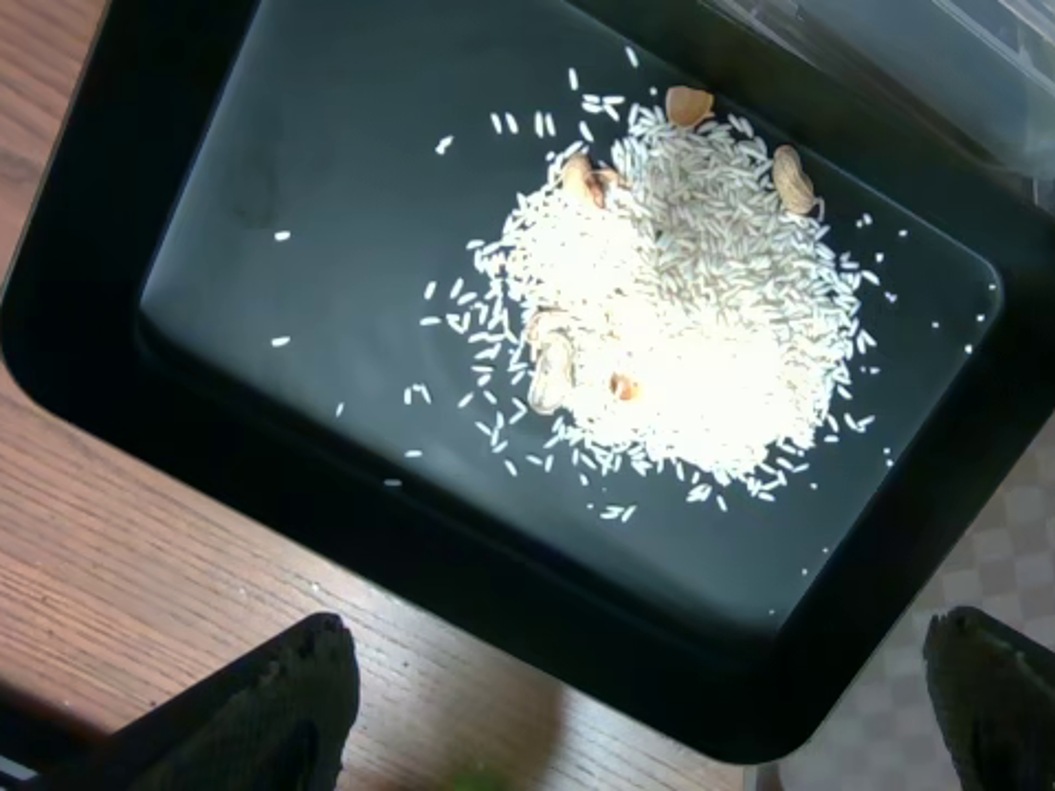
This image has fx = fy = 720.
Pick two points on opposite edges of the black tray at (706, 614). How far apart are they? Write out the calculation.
Physical size ≈ 27.2 cm
Opposite edges: (91, 58), (968, 520)
Size in pixels = √((968 - 91)² + (520 - 58)²) = 991 px
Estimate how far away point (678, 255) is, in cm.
22.3
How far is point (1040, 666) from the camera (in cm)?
7.4
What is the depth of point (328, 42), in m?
0.216
